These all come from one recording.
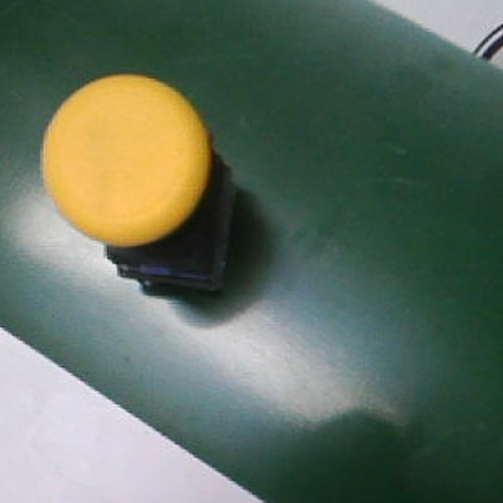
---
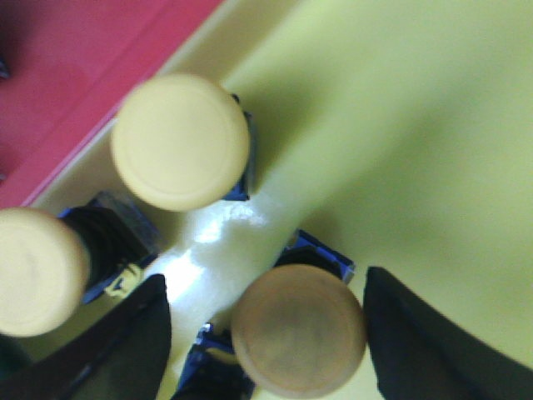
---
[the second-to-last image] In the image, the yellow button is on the left.
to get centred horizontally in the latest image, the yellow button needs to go right.
